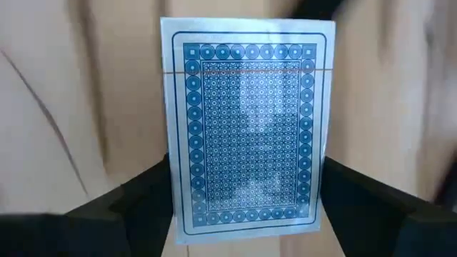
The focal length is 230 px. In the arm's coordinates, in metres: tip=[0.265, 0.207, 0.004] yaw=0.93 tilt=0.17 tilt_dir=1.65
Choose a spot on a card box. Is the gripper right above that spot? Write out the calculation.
Card box: pixel (248, 128)
Going straight down, the gripper lands at: (249, 168)
Gap right in the picture ≈ -0.005 m
Gap up in the picture ≈ 0.023 m
Picture right, in the arm's axes = (cos(yaw), sin(yaw)) = (cos(0.93), sin(0.93)) = (0.598, 0.802)
Picture up, in the arm's axes = (-sin(yaw), cos(yaw)) = (-0.802, 0.598)
Move = gap right · picture right + gap up · picture up = -0.005 · (0.598, 0.802) + 0.023 · (-0.802, 0.598) = (-0.021, 0.010) m
New position = tip + move = (0.265, 0.207) + (-0.021, 0.010) = (0.244, 0.217) m
Length of the move = √((-0.021)² + 0.010²) = 0.023 m
Lined up (within 0.02 m)? 0.023 ≥ 0.02, so no
